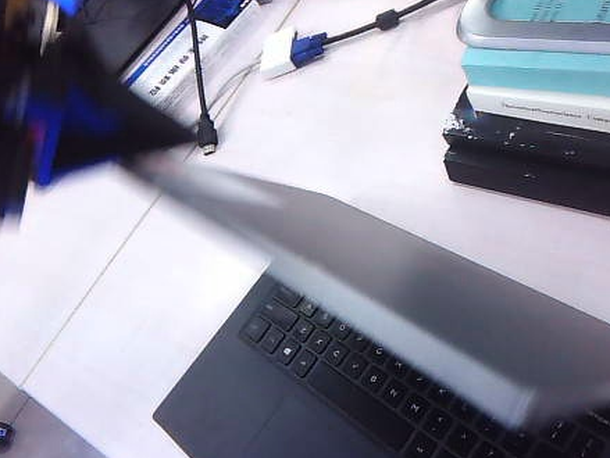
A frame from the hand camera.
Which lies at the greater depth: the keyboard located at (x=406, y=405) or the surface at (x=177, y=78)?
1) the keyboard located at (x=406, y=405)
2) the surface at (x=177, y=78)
2

